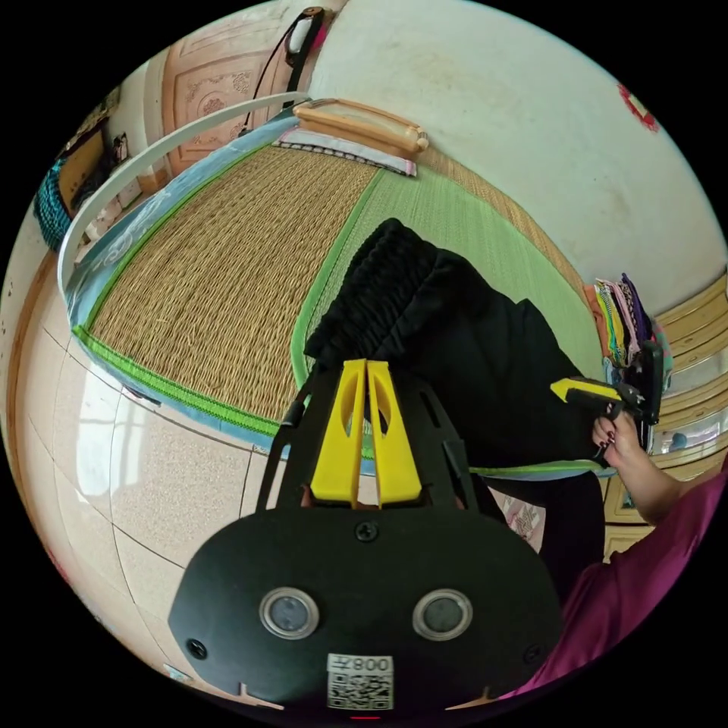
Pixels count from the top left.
1. What distance separates the spot at pixel (x=235, y=356) from the camera? A rough figure will do. Say it as you would aloud.
two hundred ninety-seven millimetres
2. 2000 millimetres: is the spot at pixel (x=198, y=487) farther than that from the camera? True or false?
false
3. What's the depth of the spot at pixel (x=291, y=274) in this frame? A rough figure will do. Say it as you would aloud.
three hundred sixty millimetres
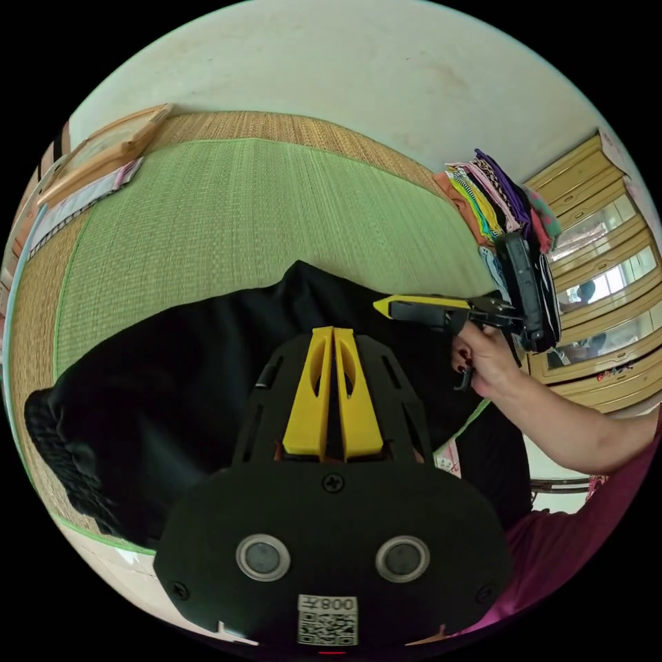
4. What distance separates the spot at pixel (x=338, y=212) from the camera? A rough figure will do. Say it as you would aloud.
four hundred ninety-five millimetres
5. 600 millimetres: is the spot at pixel (x=252, y=251) farther than that from the camera? True or false?
false
6. What's the depth of the spot at pixel (x=378, y=227) in this frame? A rough figure will do. Say it as you would aloud.
five hundred fifty-two millimetres
